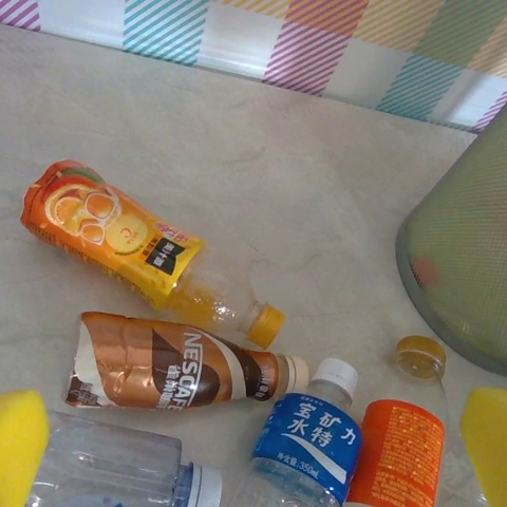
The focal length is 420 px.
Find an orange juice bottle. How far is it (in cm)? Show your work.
Location: (79, 213)
Endpoints: (33, 183), (277, 333)
Apparent span = sqrt((277 - 33)^2 + (333 - 183)^2) = 286 px
Physical span: about 20.2 cm
Distance from the camera = focal length * physical span / apparent span = 420 * 20.2 / 286 = 29.7 cm
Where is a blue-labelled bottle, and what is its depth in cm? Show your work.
Location: (306, 449)
Endpoints: (265, 424), (356, 461)
Apparent span = sqrt((356 - 265)^2 + (461 - 424)^2) = 98 px
Physical span: about 6.0 cm
Distance from the camera = focal length * physical span / apparent span = 420 * 6.0 / 98 = 25.7 cm
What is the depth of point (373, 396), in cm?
34.3
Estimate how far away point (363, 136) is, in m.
0.535
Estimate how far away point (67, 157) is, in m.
0.377
